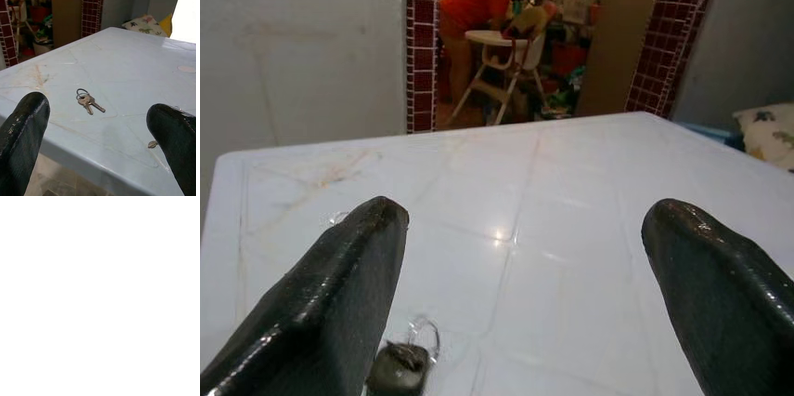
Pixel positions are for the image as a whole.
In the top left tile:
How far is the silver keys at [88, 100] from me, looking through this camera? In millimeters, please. Roughly 298 mm from the viewpoint.
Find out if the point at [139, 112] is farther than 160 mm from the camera yep
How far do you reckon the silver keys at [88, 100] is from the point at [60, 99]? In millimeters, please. Roughly 52 mm.
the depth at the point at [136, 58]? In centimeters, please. It's roughly 51.7 cm from the lens.
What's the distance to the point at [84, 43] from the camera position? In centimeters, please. That's 61.6 cm.
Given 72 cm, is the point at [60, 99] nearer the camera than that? yep
